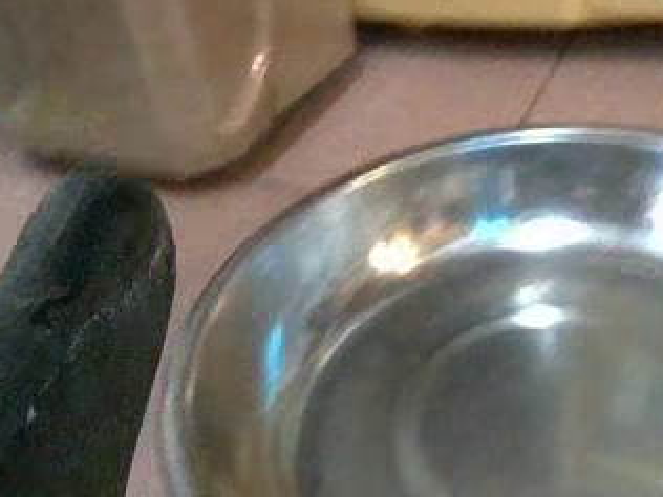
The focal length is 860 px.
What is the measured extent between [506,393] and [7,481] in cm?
15.5

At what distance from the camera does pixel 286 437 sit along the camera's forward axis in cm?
19.4

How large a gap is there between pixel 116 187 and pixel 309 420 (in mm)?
115

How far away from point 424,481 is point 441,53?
0.680ft

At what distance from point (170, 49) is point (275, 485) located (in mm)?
140

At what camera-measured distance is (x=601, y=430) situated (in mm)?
188

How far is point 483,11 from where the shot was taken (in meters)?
0.32

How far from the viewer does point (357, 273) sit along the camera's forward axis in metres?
0.22

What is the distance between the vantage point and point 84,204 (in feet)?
0.30

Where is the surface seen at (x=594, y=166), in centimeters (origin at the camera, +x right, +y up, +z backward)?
(7.1, 2.2, -22.2)

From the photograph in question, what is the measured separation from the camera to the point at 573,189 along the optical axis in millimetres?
224

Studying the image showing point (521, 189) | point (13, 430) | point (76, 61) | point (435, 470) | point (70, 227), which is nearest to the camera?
point (13, 430)

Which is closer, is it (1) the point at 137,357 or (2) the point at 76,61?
(1) the point at 137,357

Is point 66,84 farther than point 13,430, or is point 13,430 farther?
point 66,84

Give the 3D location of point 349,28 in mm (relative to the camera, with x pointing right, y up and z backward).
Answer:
(7, 86, -324)

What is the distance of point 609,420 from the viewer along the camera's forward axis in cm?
19.0

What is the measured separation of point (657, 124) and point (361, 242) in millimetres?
122

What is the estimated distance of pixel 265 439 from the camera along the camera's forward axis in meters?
0.19

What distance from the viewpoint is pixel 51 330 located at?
0.07 metres

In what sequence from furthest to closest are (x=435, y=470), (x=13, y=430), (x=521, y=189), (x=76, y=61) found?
(x=76, y=61)
(x=521, y=189)
(x=435, y=470)
(x=13, y=430)

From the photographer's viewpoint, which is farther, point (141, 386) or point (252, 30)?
point (252, 30)

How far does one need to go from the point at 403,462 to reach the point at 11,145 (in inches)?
9.18

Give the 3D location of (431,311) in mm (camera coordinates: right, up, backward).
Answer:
(26, -16, -220)
